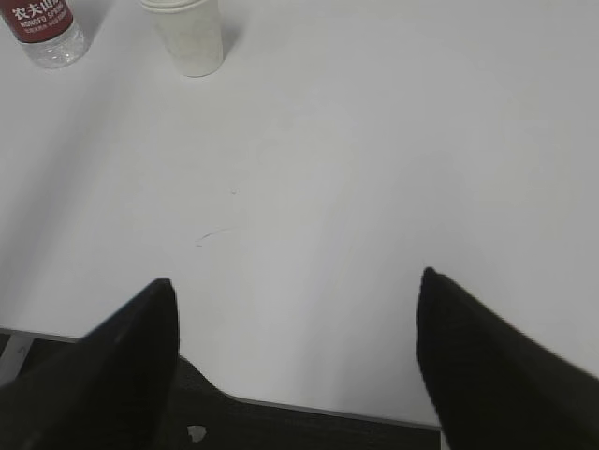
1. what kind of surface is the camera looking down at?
a plain white tabletop
2. Tell me the distance from the viewpoint to the cup seen at (189,38). Report lengths in centimetres. Digits only.
44.8
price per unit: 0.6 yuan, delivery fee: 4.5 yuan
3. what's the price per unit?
the price per unit is 0.6 yuan.
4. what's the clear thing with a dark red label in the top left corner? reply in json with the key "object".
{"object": "bottle"}
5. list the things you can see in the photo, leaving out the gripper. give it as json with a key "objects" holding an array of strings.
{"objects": ["bottle", "cup", "table"]}
